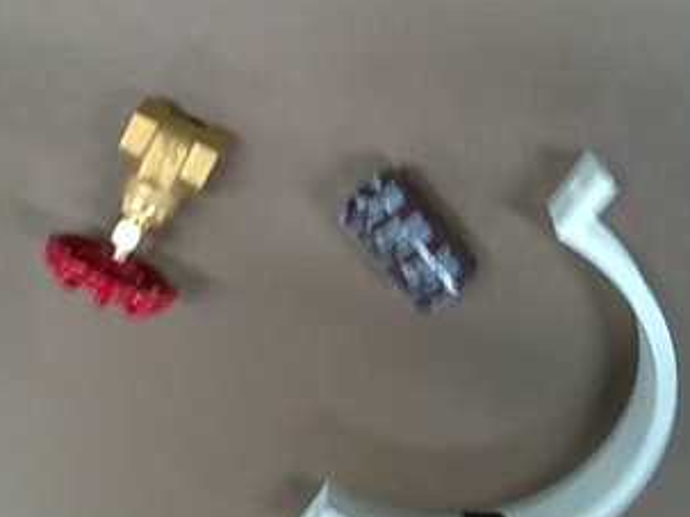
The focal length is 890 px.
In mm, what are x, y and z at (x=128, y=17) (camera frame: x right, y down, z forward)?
(-79, -88, 313)

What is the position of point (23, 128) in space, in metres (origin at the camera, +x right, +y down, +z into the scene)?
(-0.125, -0.050, 0.331)

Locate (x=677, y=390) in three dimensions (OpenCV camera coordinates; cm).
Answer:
(12.9, 5.1, 36.1)

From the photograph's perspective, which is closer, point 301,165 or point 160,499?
point 301,165

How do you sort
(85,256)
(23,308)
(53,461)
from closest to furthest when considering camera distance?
(85,256), (23,308), (53,461)

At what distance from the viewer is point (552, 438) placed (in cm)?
37.2

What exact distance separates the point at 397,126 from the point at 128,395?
0.162 meters

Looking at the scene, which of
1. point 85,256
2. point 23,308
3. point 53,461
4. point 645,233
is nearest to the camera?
point 85,256

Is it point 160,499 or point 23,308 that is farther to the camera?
point 160,499

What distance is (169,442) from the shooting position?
1.253 ft

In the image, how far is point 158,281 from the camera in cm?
33.3

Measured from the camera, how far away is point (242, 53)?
317 millimetres

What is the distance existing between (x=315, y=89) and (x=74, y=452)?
196mm

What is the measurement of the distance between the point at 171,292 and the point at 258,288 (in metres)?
0.039

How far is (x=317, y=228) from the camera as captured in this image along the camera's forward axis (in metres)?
0.342

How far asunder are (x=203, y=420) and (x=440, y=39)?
0.185 m

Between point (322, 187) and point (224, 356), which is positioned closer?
point (322, 187)

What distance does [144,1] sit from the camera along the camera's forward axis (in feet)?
1.020

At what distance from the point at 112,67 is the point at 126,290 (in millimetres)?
84

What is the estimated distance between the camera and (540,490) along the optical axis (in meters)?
0.382

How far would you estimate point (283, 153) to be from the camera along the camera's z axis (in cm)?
33.1

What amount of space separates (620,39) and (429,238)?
0.094 metres

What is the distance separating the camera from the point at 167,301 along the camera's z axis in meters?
0.324
